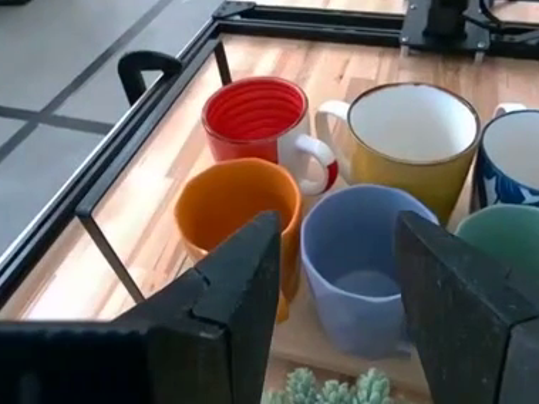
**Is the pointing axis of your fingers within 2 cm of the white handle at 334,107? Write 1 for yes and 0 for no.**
0

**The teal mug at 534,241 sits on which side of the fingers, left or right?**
Right

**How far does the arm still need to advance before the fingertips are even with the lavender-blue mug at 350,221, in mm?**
189 mm

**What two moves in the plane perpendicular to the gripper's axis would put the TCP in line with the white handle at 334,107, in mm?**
16 mm right; 39 mm down

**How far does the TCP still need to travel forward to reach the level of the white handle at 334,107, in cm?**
26.8 cm

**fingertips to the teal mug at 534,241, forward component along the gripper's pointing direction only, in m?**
0.161 m

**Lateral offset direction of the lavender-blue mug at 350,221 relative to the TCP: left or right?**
Right

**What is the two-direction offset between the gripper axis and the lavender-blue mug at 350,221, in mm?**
23 mm right; 99 mm down

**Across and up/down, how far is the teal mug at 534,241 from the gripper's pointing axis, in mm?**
138 mm right; 99 mm down

